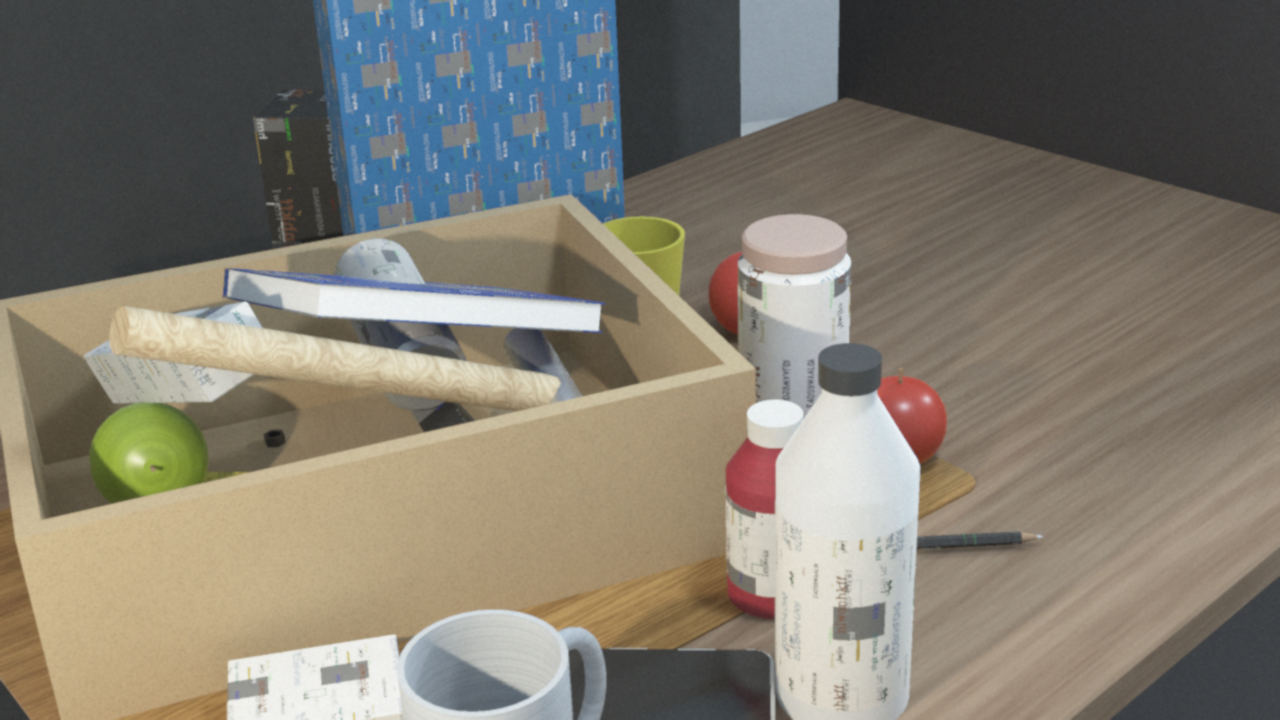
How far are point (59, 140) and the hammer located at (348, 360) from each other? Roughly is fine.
About 0.55 m.
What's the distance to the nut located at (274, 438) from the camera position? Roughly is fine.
It's roughly 1.10 m from the lens.
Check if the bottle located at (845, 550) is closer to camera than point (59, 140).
yep
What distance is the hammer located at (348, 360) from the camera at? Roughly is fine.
It's about 0.90 m away.
